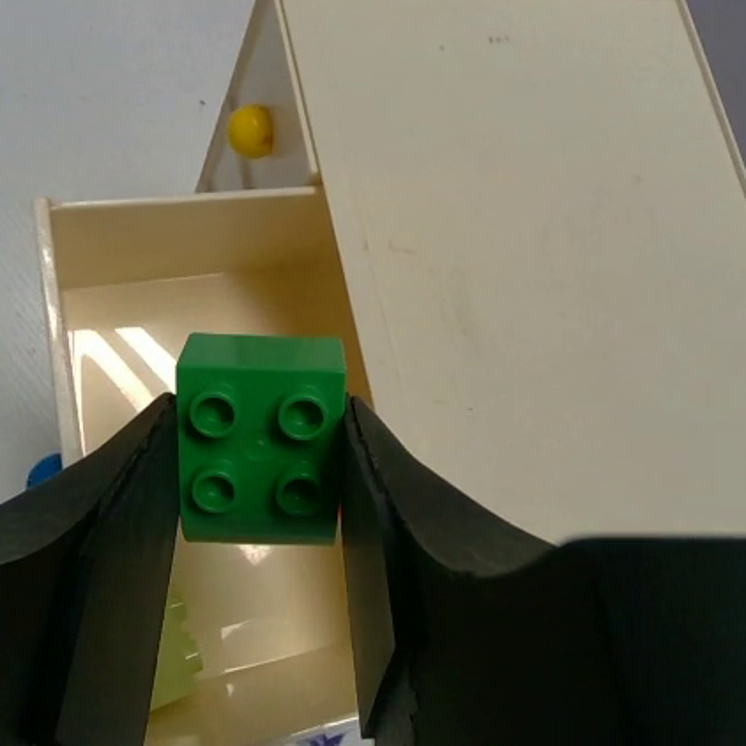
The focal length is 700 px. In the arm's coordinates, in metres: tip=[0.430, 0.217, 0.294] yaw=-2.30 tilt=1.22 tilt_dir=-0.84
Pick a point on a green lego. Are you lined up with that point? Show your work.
Green lego: pixel (262, 402)
Where the gripper would land if lowered vertically: (262, 411)
Gap right in the picture ~ -0.004 m
Gap up in the picture ~ -0.001 m
Picture right, in the arm's axes = (cos(yaw), sin(yaw)) = (cos(-2.30), sin(-2.30)) = (-0.666, -0.746)
Picture up, in the arm's axes = (-sin(yaw), cos(yaw)) = (0.746, -0.666)
Move = gap right * picture right + gap up * picture up = -0.004 * (-0.666, -0.746) + (-0.001) * (0.746, -0.666) = (0.002, 0.004) m
Target = tip + move = (0.430, 0.217) + (0.002, 0.004) = (0.432, 0.221) m
Length of the move = sqrt(0.002**2 + 0.004**2) = 0.004 m
Lined up (within 0.02 m)? 0.004 < 0.02, so yes
